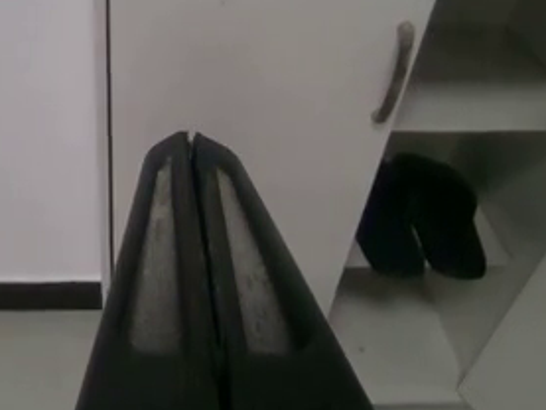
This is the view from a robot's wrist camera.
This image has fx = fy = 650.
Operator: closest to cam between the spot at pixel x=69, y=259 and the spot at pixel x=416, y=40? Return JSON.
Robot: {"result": "spot at pixel x=416, y=40"}
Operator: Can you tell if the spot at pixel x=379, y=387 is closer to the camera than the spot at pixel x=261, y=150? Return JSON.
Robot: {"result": false}
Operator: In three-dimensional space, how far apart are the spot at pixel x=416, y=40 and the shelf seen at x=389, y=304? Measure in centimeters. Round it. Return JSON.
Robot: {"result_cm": 59}
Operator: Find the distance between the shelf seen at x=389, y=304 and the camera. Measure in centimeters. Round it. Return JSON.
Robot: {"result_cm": 102}
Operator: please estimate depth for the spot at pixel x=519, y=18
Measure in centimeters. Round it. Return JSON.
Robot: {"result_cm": 81}
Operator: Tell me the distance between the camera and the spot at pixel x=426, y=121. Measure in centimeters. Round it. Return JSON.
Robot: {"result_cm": 64}
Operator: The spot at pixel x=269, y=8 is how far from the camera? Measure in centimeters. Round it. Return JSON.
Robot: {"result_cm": 45}
